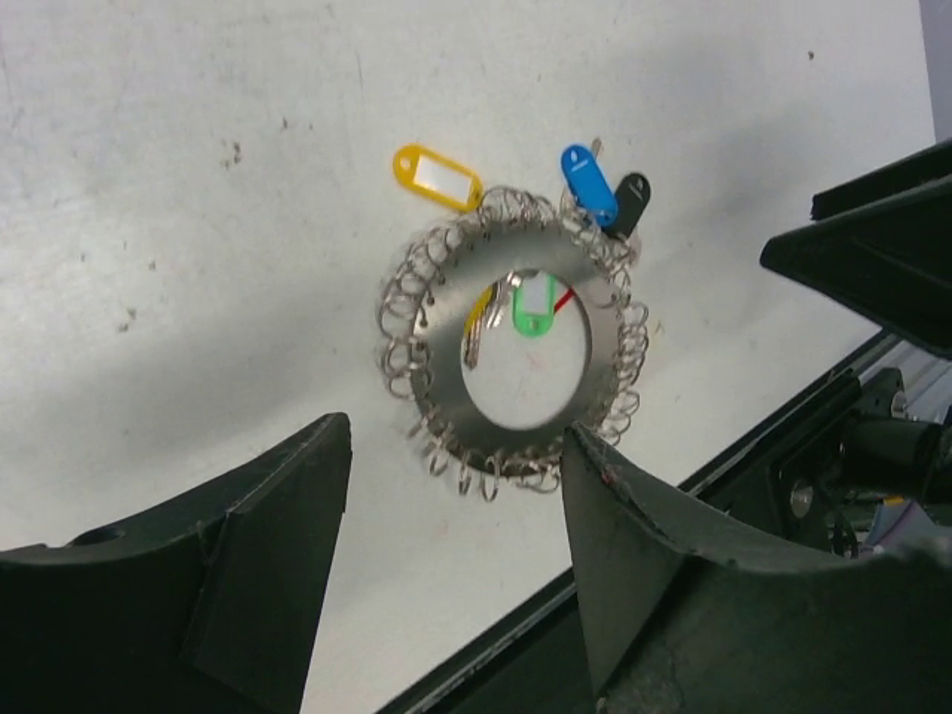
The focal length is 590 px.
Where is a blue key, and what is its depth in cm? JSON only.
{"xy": [586, 182], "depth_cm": 32.9}
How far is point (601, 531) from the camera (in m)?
0.101
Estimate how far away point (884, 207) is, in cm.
22.1
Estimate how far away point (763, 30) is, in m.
0.413
